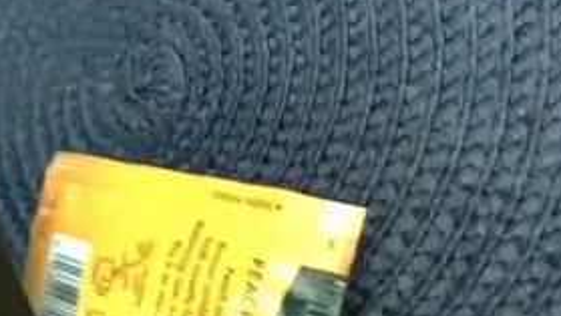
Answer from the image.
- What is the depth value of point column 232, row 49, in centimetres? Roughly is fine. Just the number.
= 14
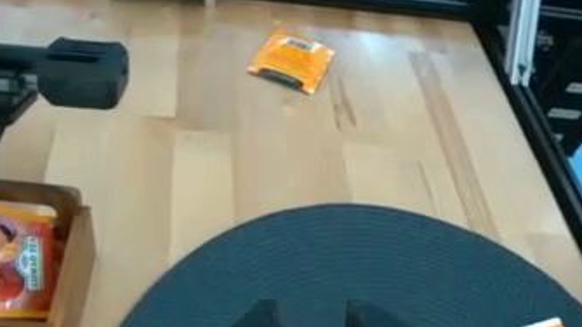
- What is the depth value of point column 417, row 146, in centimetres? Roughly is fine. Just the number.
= 51
